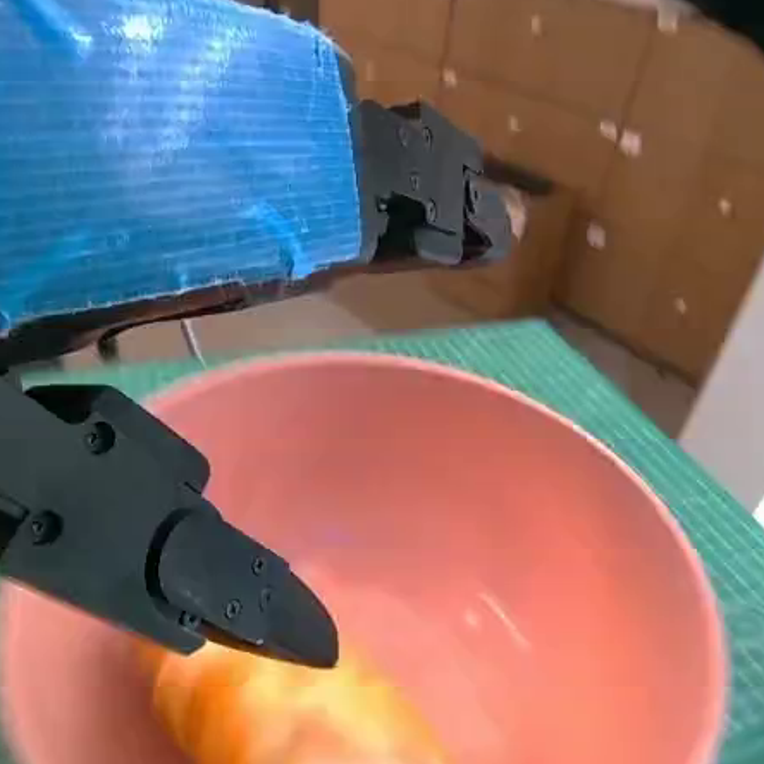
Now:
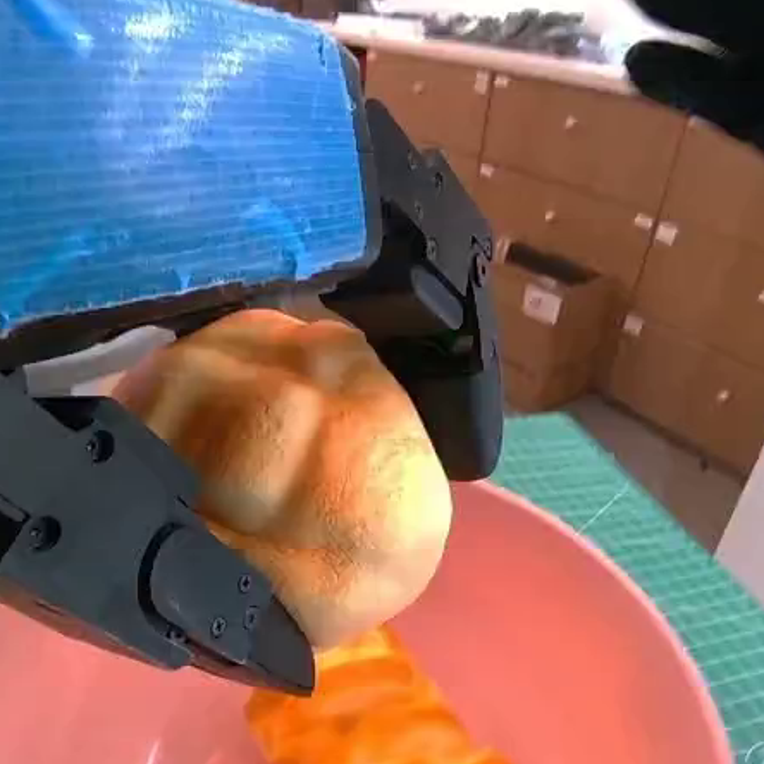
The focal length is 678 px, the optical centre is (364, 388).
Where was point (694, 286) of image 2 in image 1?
[656, 197]
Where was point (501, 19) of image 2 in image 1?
out of view
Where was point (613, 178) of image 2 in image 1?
[579, 85]
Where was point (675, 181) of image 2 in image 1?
[640, 89]
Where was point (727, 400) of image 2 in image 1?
[684, 310]
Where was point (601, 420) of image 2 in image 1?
[564, 332]
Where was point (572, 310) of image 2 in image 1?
[535, 225]
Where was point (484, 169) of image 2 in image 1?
[448, 76]
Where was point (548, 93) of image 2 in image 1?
out of view
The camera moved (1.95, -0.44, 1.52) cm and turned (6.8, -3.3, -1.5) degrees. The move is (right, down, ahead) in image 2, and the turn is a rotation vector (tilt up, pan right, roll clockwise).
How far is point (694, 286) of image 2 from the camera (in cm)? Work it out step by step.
Match in image 1: (656, 197)
Lens distortion: small
Corrected for the turn = (656, 197) rotated by (-6.8, 3.3, 1.5) degrees = (699, 286)
Shift in x = 699 - 694 = 5 px, too small to triangulate
Estimated depth ≈ 160.8 cm
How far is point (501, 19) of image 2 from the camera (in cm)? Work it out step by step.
Match in image 1: out of view, so can't triangulate
Estimated depth ≈ 226.1 cm
